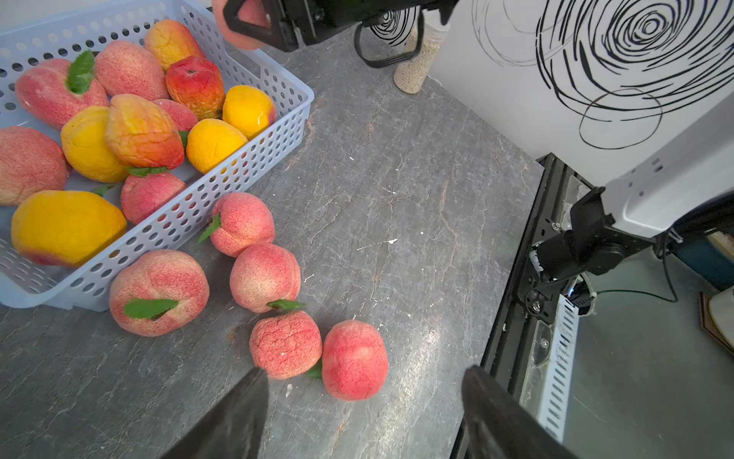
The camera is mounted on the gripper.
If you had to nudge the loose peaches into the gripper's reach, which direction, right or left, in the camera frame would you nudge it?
Right.

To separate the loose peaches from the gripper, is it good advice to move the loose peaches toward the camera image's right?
No.

